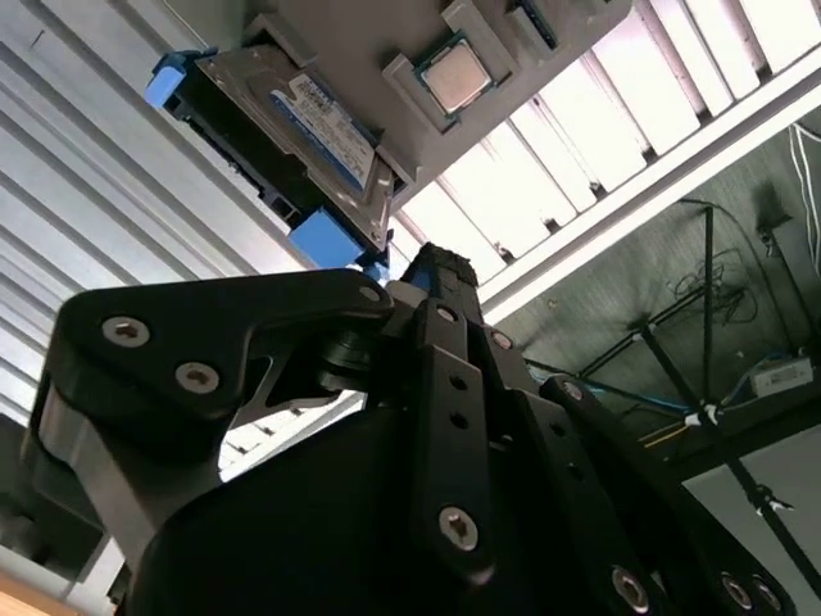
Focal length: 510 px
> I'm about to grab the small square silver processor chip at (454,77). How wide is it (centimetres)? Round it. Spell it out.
Three centimetres
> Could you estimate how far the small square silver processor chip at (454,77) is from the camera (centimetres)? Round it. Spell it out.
Thirty-one centimetres
